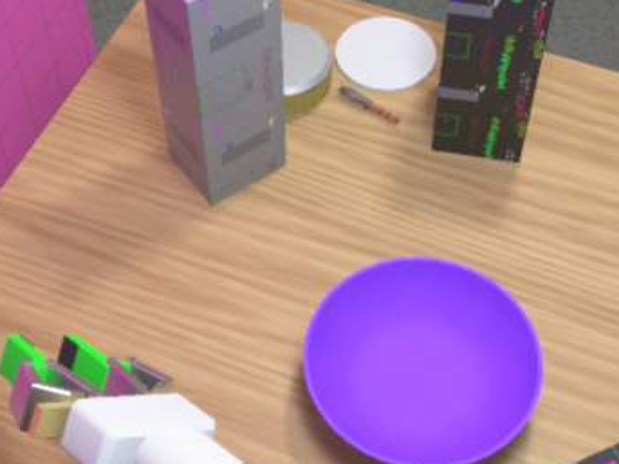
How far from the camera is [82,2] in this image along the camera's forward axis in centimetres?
119.0

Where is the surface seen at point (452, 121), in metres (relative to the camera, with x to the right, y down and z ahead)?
(0.111, -0.085, 0.888)

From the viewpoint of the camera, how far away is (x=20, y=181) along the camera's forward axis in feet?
2.972

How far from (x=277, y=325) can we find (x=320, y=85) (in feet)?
0.699

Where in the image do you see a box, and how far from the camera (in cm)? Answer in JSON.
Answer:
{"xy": [497, 26], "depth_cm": 79.8}

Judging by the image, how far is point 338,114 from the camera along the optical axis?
944 mm

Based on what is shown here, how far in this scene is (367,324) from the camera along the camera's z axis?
0.813 meters

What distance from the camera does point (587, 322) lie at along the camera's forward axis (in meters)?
0.829

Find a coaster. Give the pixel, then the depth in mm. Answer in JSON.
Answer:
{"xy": [385, 55], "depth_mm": 978}

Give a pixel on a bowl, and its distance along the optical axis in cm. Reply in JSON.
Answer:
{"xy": [423, 363], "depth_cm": 80.6}

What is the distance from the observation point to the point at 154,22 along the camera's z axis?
0.788m

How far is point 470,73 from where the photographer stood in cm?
84.1

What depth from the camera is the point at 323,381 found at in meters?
0.774

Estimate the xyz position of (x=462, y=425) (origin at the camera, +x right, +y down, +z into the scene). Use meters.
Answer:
(0.102, 0.128, 0.778)

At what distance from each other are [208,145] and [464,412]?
0.260 m
